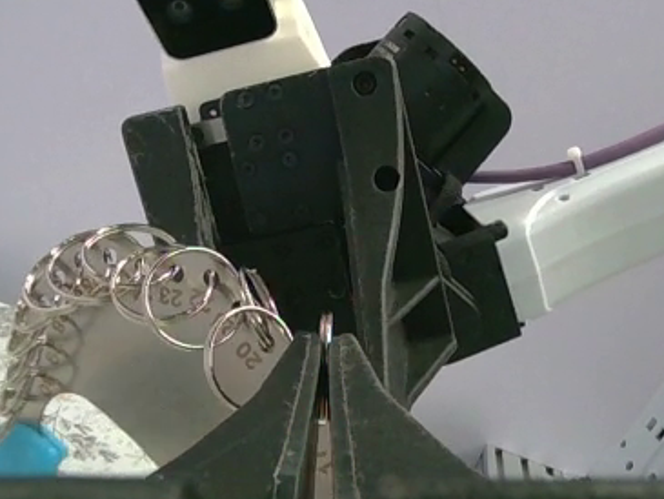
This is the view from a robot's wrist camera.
Q: Depth-wise, which is further back, point (215,122) or point (288,467)? Tell me briefly.
A: point (215,122)
Q: Depth-wise, which is further back, point (597,221) or point (606,106)? Tell me briefly.
A: point (606,106)
Q: Depth-wise, which is further back, point (462,270) or point (53,155)? Tell me briefly.
A: point (53,155)
Q: Estimate the camera's range to point (239,204). No need to be exact. Tell me briefly.
A: Roughly 243 millimetres.
Q: For the log: distance between point (288,467) and point (239,204)? No need to be exact. Tell me briefly.
A: About 170 millimetres, straight-line.
